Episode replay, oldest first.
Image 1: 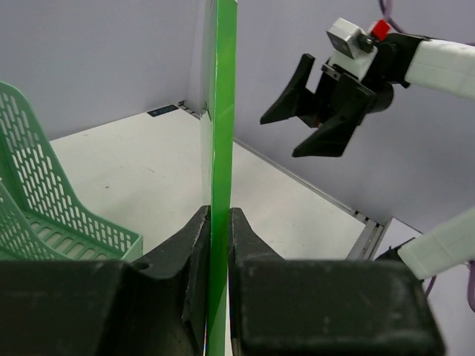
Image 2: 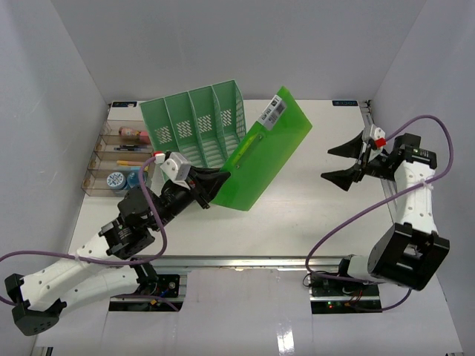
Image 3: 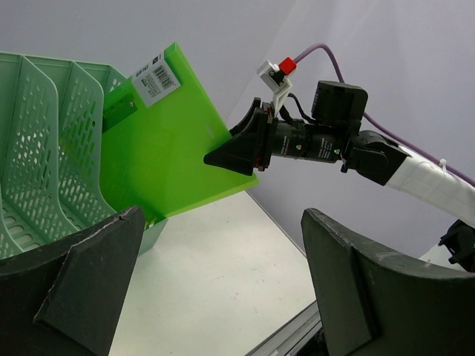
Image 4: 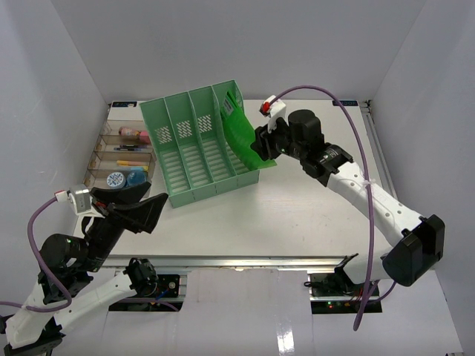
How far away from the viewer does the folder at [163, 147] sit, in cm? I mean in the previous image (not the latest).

48.9

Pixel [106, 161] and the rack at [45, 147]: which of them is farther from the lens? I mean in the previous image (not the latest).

pixel [106, 161]

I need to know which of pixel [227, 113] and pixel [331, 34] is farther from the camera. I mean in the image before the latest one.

pixel [227, 113]

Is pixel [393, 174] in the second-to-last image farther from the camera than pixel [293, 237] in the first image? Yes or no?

No

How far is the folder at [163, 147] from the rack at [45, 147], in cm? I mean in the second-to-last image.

17.4

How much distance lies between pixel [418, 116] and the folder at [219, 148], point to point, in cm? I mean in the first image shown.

65.6

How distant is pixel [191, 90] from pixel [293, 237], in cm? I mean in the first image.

61.9

